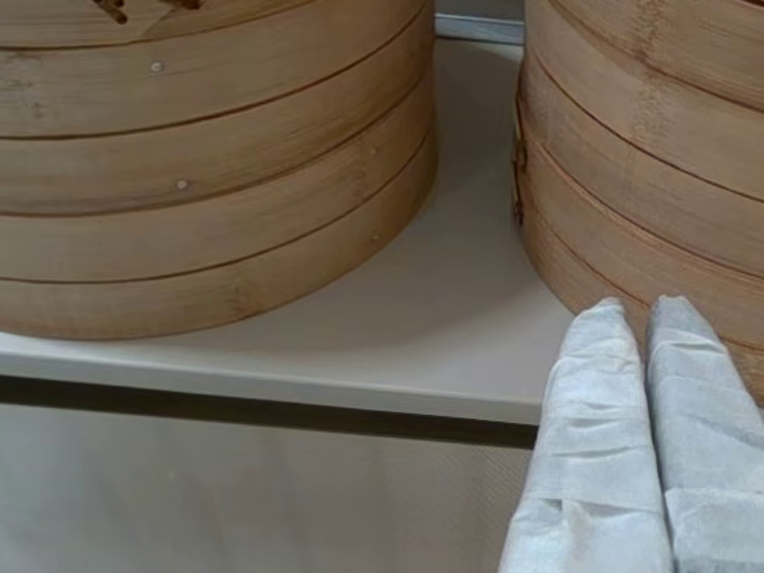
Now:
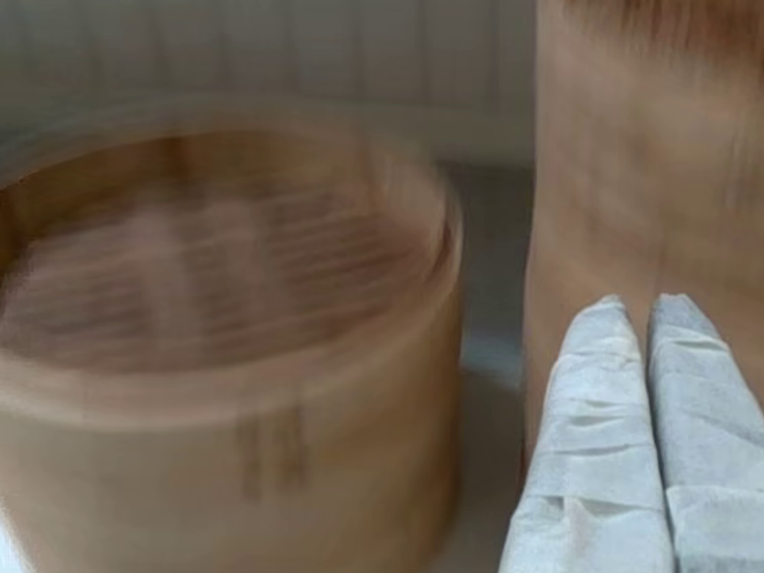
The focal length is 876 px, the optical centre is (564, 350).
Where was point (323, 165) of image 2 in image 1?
out of view
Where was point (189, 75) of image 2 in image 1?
out of view
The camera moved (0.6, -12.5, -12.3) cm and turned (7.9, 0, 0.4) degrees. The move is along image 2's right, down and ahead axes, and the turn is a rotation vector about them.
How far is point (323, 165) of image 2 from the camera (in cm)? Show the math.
In image 1: out of view, so can't triangulate
Depth ≈ 51.7 cm
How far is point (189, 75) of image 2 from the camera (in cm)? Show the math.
In image 1: out of view, so can't triangulate
Depth ≈ 84.0 cm
